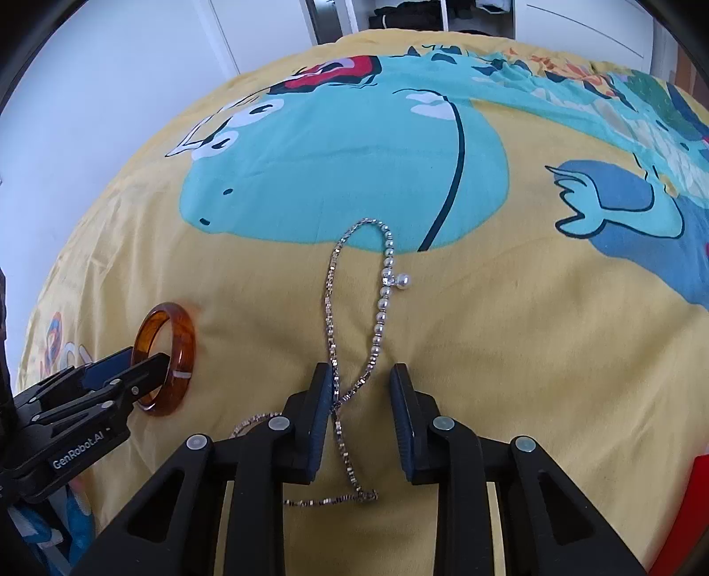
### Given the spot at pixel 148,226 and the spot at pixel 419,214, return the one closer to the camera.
the spot at pixel 419,214

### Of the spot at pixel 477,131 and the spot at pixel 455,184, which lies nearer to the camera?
the spot at pixel 455,184

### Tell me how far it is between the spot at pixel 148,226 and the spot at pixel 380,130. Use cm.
24.1 cm

